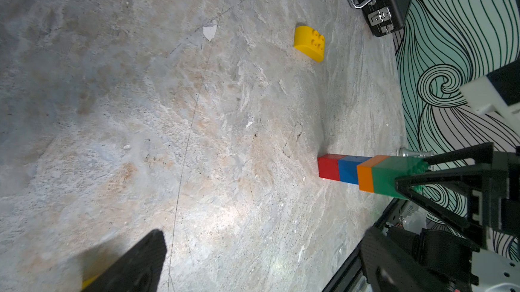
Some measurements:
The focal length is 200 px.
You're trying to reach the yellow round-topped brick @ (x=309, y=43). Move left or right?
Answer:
right
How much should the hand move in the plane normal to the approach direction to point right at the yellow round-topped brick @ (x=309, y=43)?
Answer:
right 7.2 centimeters; up 4.8 centimeters
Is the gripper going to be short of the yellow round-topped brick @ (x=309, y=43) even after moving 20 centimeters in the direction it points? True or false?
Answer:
true
